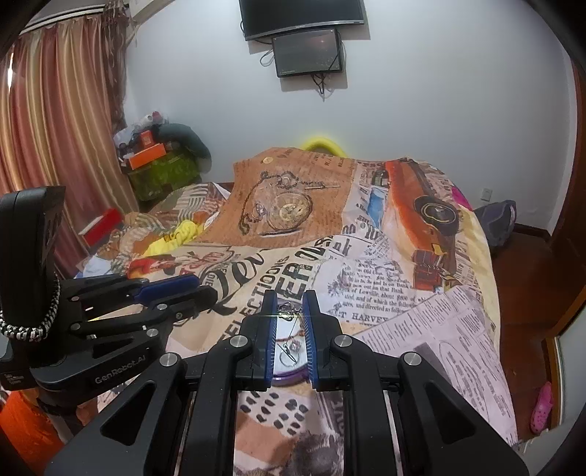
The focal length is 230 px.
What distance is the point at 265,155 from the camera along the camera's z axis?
732 mm

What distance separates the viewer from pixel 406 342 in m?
0.223

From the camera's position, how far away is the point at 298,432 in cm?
15.8

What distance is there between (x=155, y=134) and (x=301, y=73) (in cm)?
106.4

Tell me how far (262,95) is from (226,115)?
1.050ft

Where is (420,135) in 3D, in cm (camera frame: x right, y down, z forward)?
(81.7, -64.6, 108.4)

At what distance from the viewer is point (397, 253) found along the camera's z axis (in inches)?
16.35

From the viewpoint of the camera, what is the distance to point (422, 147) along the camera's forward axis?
112.2cm

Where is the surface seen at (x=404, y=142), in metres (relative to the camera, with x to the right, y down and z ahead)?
(0.728, -0.609, 1.157)

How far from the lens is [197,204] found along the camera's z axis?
3.446 ft

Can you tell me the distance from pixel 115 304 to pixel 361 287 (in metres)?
0.294

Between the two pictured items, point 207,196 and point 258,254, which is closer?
point 258,254

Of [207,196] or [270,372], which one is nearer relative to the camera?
[270,372]

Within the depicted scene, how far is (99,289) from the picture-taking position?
127mm

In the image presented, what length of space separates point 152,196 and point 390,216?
5.346ft

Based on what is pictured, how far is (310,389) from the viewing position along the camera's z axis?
20.2 cm

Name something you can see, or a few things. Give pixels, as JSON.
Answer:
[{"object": "reddish bracelet", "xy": [293, 336]}, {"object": "small charm", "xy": [289, 308]}, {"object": "ring", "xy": [289, 357]}]

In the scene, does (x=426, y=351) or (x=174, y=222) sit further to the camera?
(x=174, y=222)
